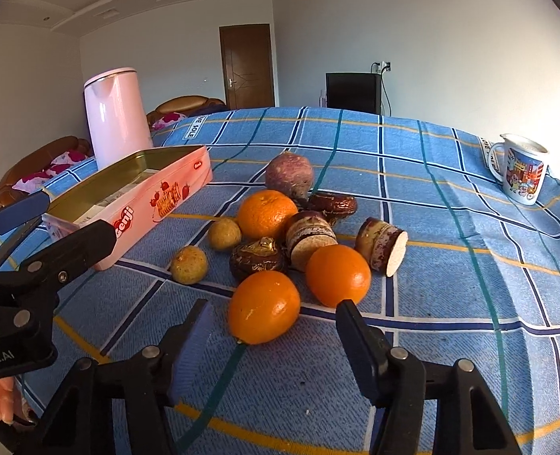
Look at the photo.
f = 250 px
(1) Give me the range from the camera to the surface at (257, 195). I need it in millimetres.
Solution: approx. 190 millimetres
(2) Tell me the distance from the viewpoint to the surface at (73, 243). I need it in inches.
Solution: approx. 3.0 inches
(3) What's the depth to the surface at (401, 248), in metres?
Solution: approx. 0.152 metres
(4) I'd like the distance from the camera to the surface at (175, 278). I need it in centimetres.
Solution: approx. 15.2 centimetres
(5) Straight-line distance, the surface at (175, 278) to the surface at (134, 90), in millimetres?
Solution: approx. 434 millimetres
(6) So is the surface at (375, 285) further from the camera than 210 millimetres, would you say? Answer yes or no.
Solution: no
